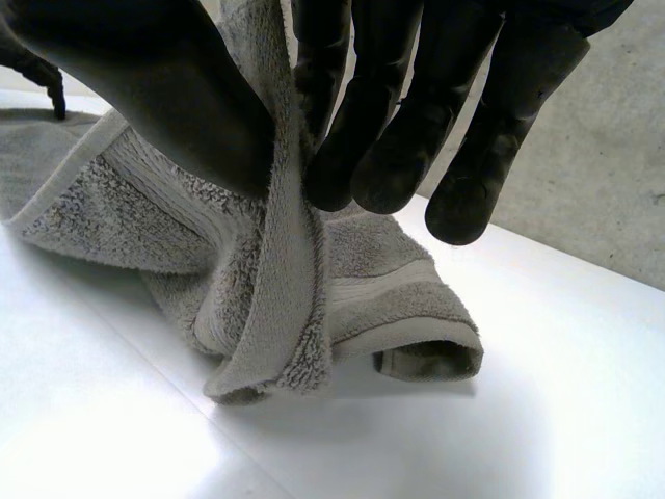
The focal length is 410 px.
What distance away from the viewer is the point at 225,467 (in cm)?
16.4

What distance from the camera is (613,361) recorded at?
30.7 cm

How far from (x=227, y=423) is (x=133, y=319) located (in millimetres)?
84

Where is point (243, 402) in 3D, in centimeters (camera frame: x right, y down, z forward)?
(-4.0, 7.4, 19.3)

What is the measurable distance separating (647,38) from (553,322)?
38.1 centimetres

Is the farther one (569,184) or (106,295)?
(569,184)

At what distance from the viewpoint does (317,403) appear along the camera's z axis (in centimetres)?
20.6

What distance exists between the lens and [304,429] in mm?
190

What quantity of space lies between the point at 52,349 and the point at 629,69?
25.15 inches

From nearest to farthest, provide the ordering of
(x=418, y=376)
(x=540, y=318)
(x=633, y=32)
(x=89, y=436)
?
(x=89, y=436)
(x=418, y=376)
(x=540, y=318)
(x=633, y=32)

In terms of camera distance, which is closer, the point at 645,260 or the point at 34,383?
the point at 34,383

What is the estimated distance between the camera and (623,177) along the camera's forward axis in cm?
51.7

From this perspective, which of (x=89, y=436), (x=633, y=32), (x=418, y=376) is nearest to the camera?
(x=89, y=436)

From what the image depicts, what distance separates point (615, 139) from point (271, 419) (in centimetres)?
55.2

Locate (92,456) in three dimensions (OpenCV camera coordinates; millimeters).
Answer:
(-91, 82, 157)

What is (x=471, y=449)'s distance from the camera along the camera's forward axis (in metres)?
0.20

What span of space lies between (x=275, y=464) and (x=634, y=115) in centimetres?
57.5

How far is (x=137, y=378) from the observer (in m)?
0.19

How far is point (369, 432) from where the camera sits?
7.77 inches

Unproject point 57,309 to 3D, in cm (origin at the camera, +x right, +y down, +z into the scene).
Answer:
(-14.8, 3.4, 22.1)

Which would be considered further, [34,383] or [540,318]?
[540,318]

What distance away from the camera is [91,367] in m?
0.19

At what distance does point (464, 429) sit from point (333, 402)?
7.1 centimetres
